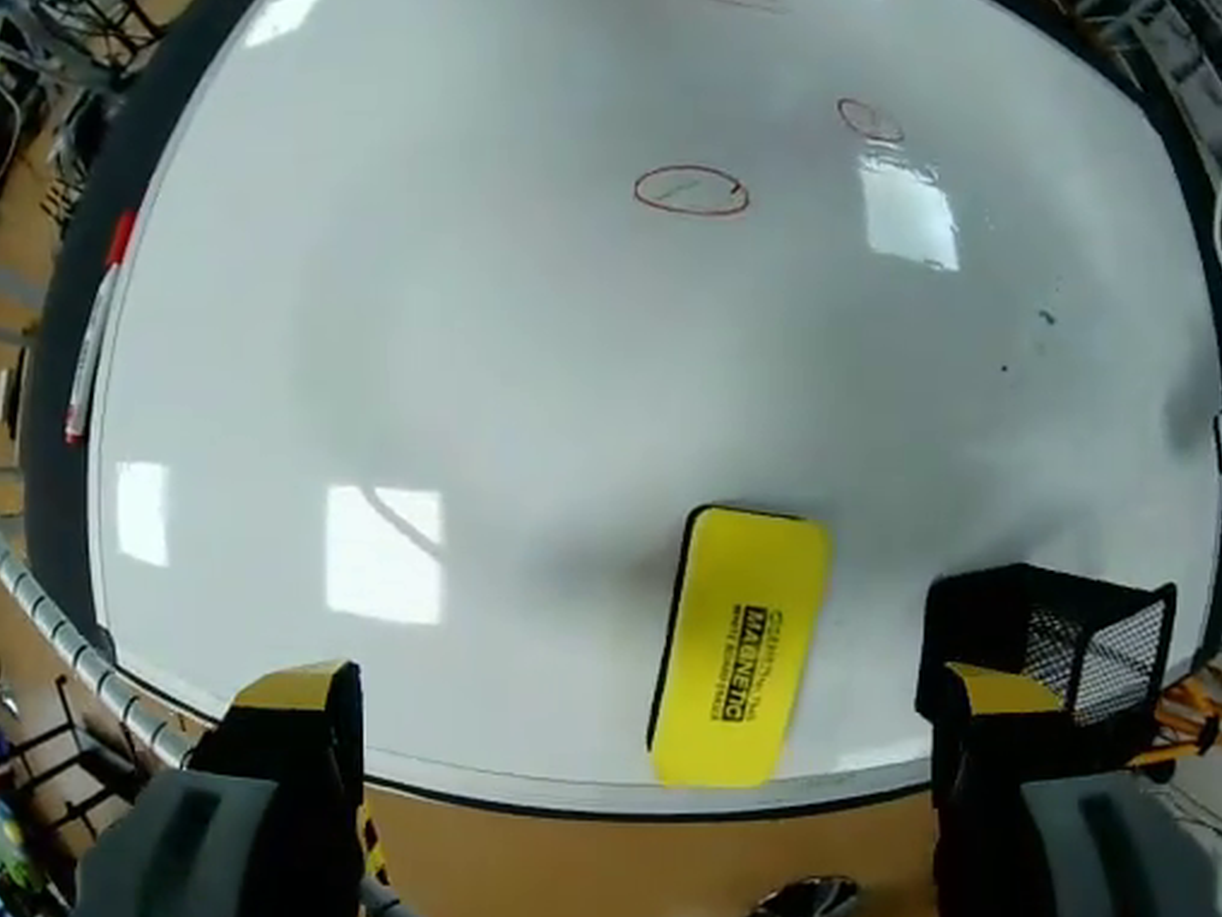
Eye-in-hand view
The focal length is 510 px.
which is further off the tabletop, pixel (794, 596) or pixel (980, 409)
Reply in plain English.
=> The one that's higher is pixel (794, 596).
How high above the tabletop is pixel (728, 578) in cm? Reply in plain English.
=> Pixel (728, 578) is 2.6cm above the tabletop.
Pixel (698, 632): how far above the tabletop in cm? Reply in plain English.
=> Measured up from the tabletop, pixel (698, 632) is at 2.5cm.
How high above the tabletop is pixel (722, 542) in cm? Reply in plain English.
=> Measured up from the tabletop, pixel (722, 542) is at 2.5cm.
